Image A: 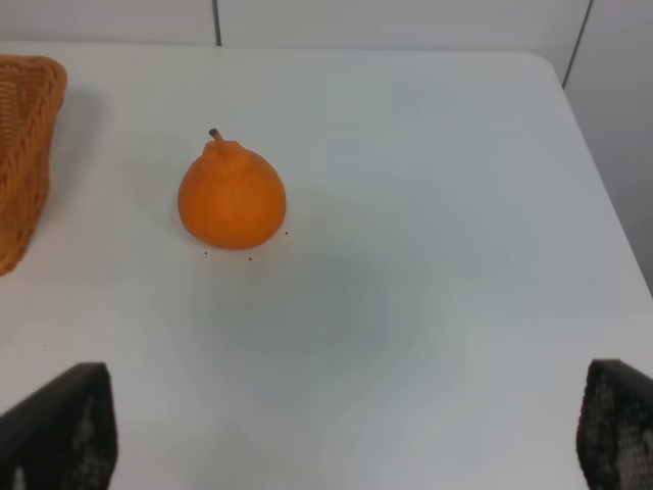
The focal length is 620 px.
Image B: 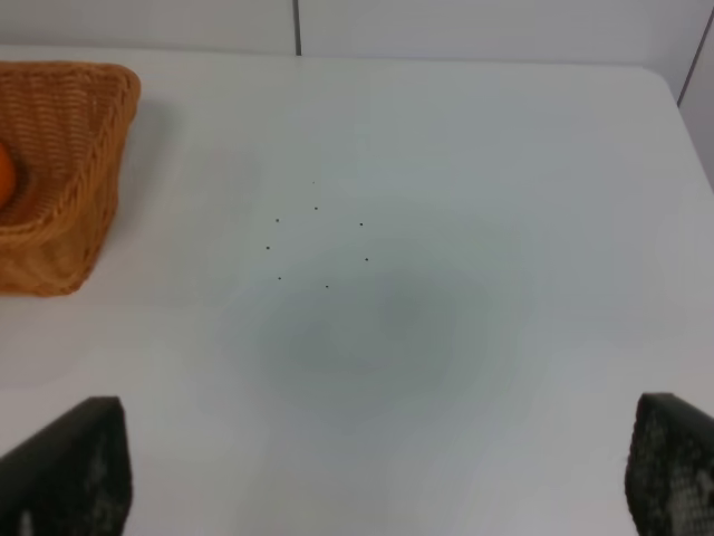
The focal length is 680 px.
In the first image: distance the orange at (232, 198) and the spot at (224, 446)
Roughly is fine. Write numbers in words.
sixteen centimetres
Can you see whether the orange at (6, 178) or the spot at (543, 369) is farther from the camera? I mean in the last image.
the orange at (6, 178)
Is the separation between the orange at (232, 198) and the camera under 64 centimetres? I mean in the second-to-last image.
yes
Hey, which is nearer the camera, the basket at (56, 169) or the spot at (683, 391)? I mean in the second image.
the spot at (683, 391)
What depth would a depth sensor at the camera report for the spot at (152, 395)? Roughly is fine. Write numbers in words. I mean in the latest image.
forty-two centimetres
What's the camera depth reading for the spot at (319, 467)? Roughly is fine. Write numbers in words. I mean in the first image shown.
thirty-seven centimetres
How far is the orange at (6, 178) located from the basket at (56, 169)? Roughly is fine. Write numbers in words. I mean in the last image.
four centimetres
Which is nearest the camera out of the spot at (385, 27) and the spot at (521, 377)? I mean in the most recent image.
the spot at (521, 377)
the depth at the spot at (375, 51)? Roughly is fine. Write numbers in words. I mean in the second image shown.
sixty-eight centimetres
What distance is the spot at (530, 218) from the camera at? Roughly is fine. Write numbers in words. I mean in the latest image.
fifty-two centimetres
